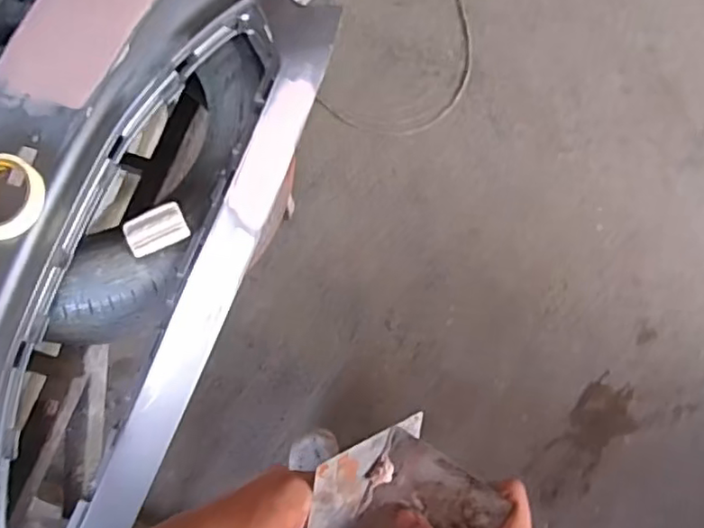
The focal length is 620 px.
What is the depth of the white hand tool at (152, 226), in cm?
73.9
